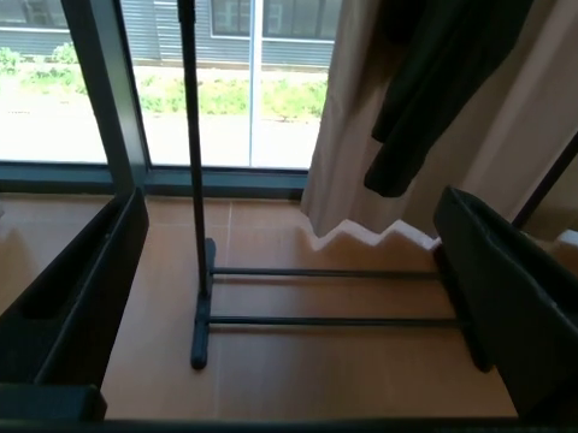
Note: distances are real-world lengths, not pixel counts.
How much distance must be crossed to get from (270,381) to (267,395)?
37 mm

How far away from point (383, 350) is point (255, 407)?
1.347 feet

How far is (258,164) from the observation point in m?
1.57

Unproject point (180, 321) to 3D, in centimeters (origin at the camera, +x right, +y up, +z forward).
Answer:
(-32.9, -31.7, 115.6)

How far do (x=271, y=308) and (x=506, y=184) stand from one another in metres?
0.77

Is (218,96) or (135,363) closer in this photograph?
(135,363)

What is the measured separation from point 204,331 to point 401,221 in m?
0.71

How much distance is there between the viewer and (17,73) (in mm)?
1298

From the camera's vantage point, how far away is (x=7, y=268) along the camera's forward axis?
1.23 m

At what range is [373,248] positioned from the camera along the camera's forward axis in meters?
1.49

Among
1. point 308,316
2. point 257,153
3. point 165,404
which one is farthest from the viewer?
point 257,153

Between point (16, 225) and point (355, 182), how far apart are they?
1225mm

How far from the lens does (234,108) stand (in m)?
1.44

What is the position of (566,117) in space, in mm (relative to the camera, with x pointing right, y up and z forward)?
(686, 247, 999)

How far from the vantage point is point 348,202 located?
1.20m

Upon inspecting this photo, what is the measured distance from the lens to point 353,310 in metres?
1.26

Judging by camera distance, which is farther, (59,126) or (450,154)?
(59,126)

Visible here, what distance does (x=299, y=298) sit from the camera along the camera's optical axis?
1272mm

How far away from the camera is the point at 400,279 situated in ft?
4.57

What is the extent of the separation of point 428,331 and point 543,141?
24.63 inches

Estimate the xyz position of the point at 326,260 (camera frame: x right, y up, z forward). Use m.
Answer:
(0.134, -0.157, 1.410)

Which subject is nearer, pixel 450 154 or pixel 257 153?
pixel 450 154

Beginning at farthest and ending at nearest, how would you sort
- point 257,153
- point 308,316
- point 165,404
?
point 257,153, point 308,316, point 165,404
